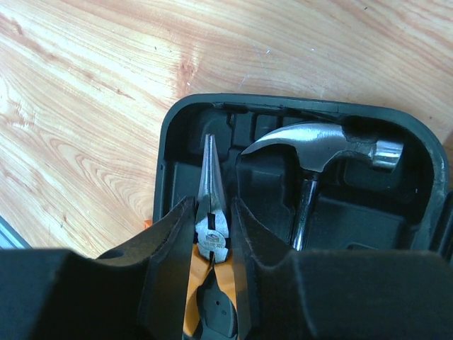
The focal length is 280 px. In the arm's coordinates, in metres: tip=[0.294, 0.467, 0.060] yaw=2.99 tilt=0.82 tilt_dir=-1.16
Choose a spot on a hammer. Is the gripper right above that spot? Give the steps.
Hammer: at (320, 143)
Spot straight below the gripper: (212, 204)
Offset right in the picture ≈ 0.051 m
Offset up in the picture ≈ 0.034 m
Picture right, in the arm's axes = (cos(yaw), sin(yaw)) = (cos(2.99), sin(2.99)) = (-0.989, 0.151)
Picture up, in the arm's axes = (-sin(yaw), cos(yaw)) = (-0.151, -0.989)
Move = offset right × picture right + offset up × picture up = 0.051 × (-0.989, 0.151) + 0.034 × (-0.151, -0.989) = (-0.056, -0.026) m
Target = tip + move = (0.294, 0.467) + (-0.056, -0.026) = (0.238, 0.441) m
Length of the move = √((-0.056)² + (-0.026)²) = 0.062 m
Lined up (within 0.02 m)? 0.062 ≥ 0.02, so no
